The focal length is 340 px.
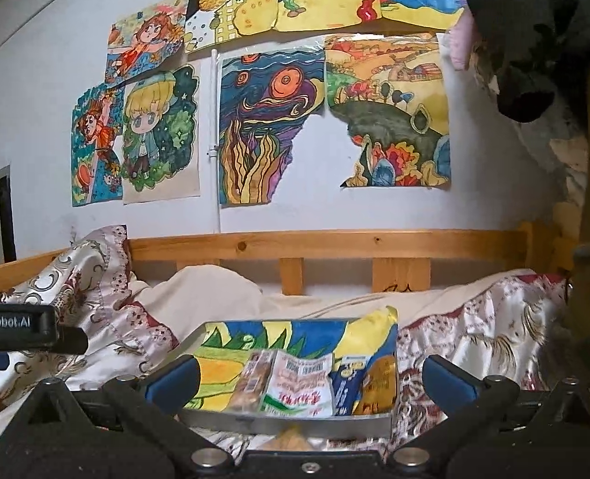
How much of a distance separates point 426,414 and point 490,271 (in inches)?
15.91

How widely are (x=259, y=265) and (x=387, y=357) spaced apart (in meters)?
0.388

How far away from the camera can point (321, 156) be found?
2.438ft

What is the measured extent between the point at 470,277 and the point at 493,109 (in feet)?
1.233

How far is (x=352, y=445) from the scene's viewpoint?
0.314 metres

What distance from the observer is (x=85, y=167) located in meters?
0.924

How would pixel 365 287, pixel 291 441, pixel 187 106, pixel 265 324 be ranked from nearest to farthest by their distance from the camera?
pixel 291 441, pixel 265 324, pixel 365 287, pixel 187 106

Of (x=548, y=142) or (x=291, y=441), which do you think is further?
(x=548, y=142)

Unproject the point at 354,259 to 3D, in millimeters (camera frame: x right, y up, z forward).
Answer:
(122, -40, 699)

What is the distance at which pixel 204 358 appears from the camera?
1.832 ft

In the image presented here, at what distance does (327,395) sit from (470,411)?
365 millimetres

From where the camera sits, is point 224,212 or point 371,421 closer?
point 371,421

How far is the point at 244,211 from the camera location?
2.629 feet

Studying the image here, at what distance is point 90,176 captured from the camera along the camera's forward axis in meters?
0.922

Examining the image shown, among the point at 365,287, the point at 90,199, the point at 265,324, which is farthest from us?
the point at 90,199

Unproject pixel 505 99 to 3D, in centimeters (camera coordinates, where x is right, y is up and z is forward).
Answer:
(24.5, 17.5, 33.1)

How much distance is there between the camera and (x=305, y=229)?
76.7 cm

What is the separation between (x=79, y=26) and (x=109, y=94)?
1.389 feet

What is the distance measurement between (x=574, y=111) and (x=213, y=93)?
2.485 ft

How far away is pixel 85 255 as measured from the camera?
63.1 cm

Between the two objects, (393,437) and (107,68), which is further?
(107,68)

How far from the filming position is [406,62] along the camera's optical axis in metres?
0.667

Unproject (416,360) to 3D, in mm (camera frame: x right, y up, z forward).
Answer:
(174, -170, 449)
